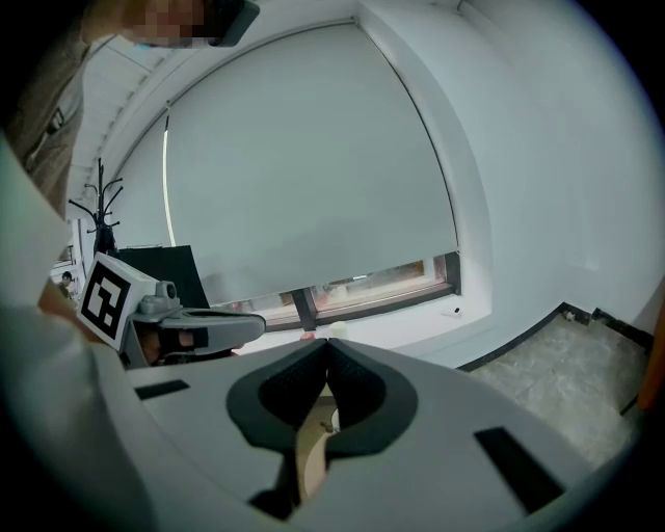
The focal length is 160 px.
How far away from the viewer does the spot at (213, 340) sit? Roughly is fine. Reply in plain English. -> The spot at (213, 340) sits about 119 mm away.
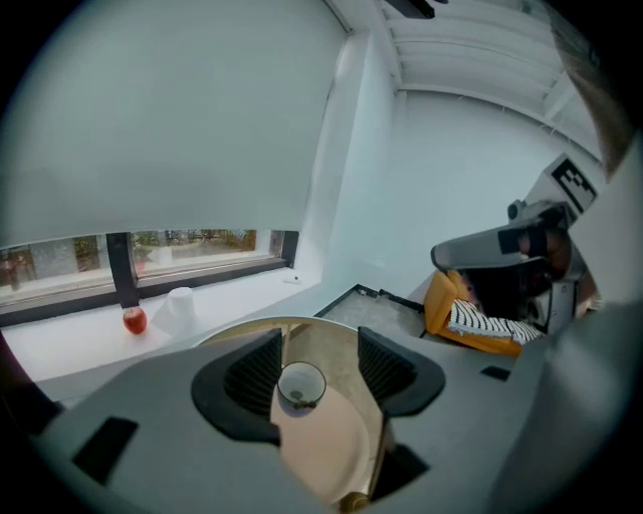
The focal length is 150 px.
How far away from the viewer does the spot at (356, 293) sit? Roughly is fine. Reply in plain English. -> The spot at (356, 293) sits about 1775 mm away.
